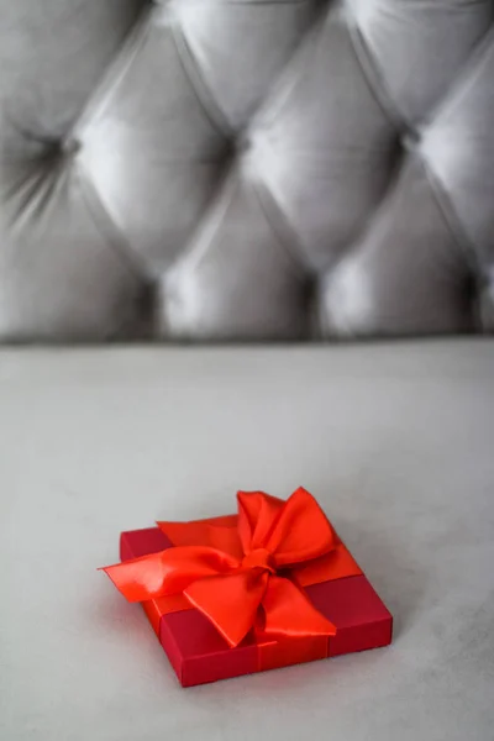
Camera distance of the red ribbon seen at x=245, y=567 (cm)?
The red ribbon seen at x=245, y=567 sits about 92 cm away.
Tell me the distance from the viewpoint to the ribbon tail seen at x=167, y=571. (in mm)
The camera is 904 mm from the ribbon tail seen at x=167, y=571.
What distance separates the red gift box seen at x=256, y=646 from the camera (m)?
It's about 0.87 m away.
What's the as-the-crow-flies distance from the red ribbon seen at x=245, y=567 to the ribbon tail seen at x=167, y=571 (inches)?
It's about 2 in.
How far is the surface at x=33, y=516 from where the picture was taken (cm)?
The depth is 105 cm.
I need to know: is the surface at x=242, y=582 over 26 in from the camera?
Yep.
